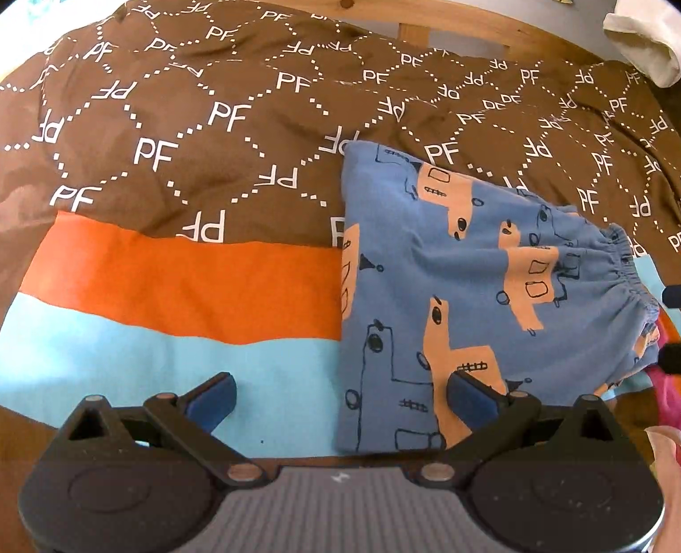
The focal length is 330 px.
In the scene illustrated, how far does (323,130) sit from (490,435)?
256 mm

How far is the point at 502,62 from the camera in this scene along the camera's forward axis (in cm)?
39.7

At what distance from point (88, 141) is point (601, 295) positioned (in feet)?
1.19

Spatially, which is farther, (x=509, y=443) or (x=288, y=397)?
(x=288, y=397)

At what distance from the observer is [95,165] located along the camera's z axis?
0.563 feet

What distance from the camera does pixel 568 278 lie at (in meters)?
0.18

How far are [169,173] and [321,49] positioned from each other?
0.26 m

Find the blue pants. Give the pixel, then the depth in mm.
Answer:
[471, 290], 173 mm

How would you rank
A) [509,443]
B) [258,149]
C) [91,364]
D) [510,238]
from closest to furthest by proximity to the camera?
[509,443]
[91,364]
[510,238]
[258,149]

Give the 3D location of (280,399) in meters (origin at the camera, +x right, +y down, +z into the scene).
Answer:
(-0.027, 0.055, 0.139)

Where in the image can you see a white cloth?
(649, 46)

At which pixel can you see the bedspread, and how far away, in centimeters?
(182, 143), 20.9 centimeters

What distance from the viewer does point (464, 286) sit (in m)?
0.17

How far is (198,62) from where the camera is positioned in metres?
0.24

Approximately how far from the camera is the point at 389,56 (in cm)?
36.4

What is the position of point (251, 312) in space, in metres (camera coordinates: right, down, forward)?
(-0.048, 0.019, 0.172)

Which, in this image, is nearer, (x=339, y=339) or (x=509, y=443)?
(x=509, y=443)

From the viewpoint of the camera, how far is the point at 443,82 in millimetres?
370

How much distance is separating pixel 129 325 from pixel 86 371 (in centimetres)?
3.5

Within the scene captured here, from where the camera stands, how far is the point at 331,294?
0.19 meters
